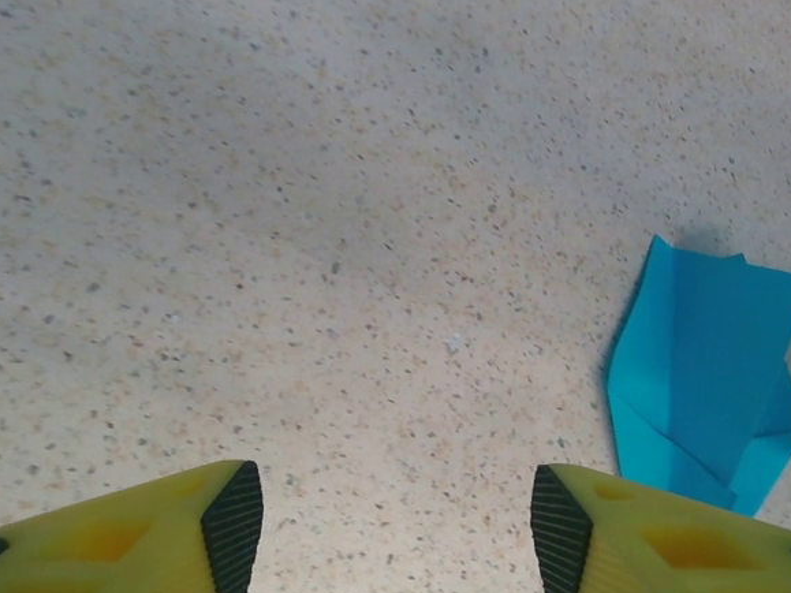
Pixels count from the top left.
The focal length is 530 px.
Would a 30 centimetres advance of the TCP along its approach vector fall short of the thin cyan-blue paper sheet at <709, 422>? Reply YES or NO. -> NO
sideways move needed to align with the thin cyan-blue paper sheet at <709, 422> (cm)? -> It comes to 15.5 centimetres right.
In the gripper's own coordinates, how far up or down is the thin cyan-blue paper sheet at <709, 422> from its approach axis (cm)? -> You'd move 10.3 centimetres down.
